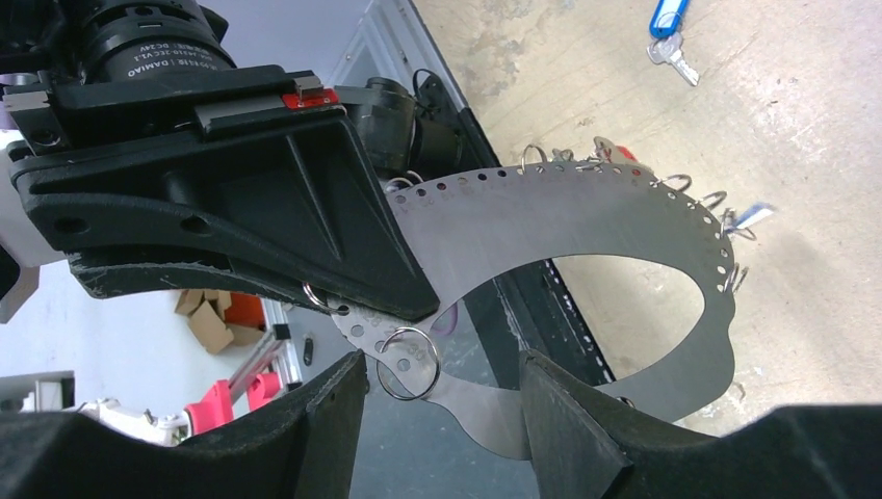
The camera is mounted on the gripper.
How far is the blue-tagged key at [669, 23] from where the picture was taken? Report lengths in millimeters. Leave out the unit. 336
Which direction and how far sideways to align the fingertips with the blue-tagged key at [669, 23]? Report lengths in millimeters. right 168
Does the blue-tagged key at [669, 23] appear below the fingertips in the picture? no
